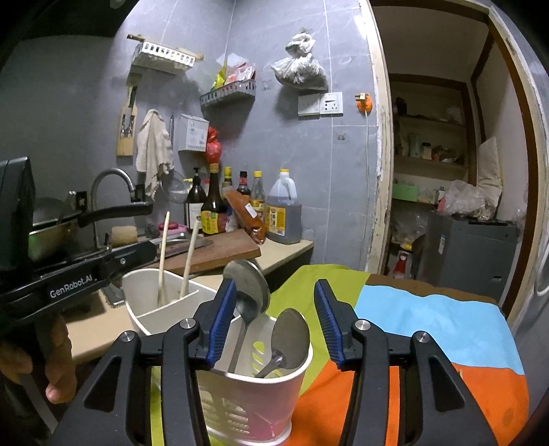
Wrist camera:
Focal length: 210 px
Which has the lower depth value, the smaller spoon at column 290, row 338 or the utensil holder at column 240, row 388?
A: the smaller spoon
B: the utensil holder
Answer: B: the utensil holder
Depth reading at the large spoon at column 248, row 285?
A: 39.7 cm
B: 13.9 cm
C: 28.0 cm
D: 19.7 cm
Answer: B: 13.9 cm
How far off is point column 100, row 163 from whoever took this picture?
A: 118.5 cm
B: 52.5 cm
C: 78.9 cm
Answer: B: 52.5 cm
How much distance separates the camera from point column 358, row 268?
A: 69.1 cm
B: 33.3 cm
C: 143.3 cm
D: 16.1 cm
Answer: A: 69.1 cm
Say the depth of point column 391, row 77.
A: 136.7 cm
B: 57.3 cm
C: 88.5 cm
Answer: A: 136.7 cm
What's the distance from my viewpoint to point column 199, row 301?
A: 18.7 cm
B: 11.5 cm
Answer: A: 18.7 cm
